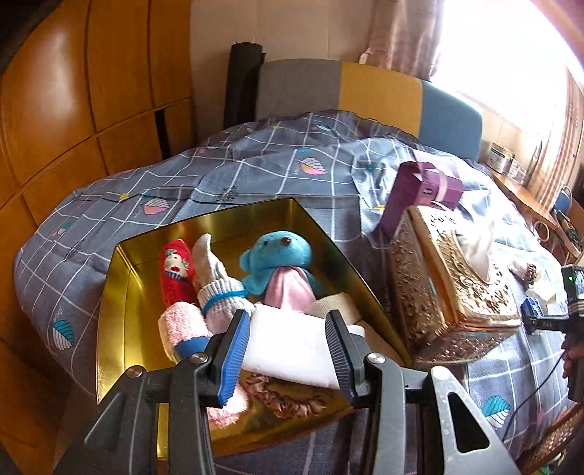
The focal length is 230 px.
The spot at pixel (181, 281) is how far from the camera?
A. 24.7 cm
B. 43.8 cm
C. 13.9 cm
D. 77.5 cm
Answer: A
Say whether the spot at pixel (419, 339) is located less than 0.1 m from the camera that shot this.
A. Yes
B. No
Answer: B
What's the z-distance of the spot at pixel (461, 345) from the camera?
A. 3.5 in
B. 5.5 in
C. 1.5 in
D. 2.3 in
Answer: B
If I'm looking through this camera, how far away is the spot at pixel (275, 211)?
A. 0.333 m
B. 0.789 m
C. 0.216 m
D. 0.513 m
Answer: A
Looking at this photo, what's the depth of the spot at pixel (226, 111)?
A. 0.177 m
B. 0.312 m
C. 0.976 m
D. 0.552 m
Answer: C
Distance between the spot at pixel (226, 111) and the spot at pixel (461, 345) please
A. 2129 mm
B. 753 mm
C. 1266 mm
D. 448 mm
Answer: C
